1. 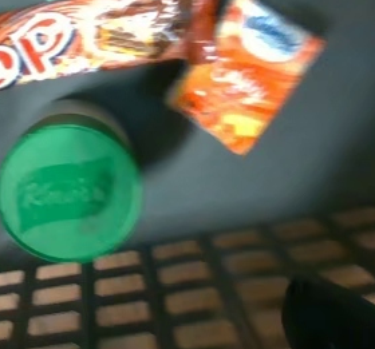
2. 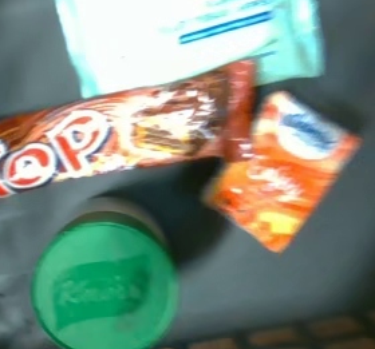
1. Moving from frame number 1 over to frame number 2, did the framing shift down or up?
up
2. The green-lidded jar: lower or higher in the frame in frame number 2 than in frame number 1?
lower
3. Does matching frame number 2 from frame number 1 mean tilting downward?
no
